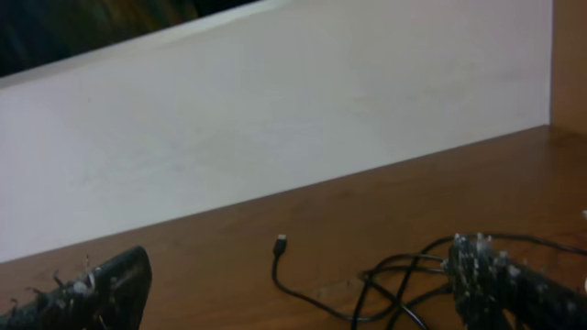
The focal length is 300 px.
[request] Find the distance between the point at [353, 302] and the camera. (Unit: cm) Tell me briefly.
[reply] Roughly 34.0 centimeters.
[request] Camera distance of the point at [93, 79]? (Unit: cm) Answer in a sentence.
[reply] The camera is 55.3 centimeters from the point at [93, 79].
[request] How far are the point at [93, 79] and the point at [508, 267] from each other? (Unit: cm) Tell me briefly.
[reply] Estimated: 66.7 centimeters.
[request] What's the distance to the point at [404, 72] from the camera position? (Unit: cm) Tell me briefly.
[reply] About 57.4 centimeters.
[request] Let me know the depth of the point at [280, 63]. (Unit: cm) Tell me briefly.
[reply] 55.8 centimeters, roughly.
